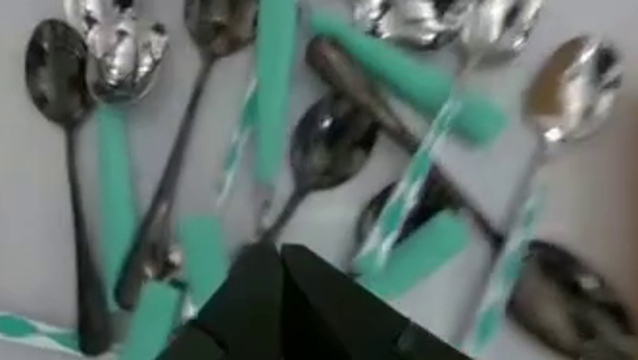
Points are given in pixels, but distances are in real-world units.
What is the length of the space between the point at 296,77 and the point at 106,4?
107mm

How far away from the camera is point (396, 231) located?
297mm

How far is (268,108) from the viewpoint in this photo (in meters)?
0.31

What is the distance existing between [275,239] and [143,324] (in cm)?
7.8

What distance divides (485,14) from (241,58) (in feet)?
0.42

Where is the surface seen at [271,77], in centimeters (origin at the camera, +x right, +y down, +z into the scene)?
(-2.4, -5.1, 31.0)

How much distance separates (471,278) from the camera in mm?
322

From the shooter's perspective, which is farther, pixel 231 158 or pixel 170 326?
pixel 231 158

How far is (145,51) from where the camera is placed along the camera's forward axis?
31.6 centimetres

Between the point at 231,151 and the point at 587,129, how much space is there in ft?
0.57

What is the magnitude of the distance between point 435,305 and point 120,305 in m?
0.15

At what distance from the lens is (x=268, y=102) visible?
0.31 m

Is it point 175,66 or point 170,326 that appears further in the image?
point 175,66

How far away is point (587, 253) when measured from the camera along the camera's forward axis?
12.91 inches

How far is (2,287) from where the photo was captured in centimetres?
30.2

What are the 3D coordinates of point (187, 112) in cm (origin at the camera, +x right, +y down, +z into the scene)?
(-6.9, -3.5, 31.8)

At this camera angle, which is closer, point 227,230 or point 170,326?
point 170,326

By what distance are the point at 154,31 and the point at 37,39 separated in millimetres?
62

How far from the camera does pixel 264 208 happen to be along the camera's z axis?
0.32 metres

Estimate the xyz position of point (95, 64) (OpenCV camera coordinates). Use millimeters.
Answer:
(-116, -60, 307)

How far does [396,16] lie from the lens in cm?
33.4
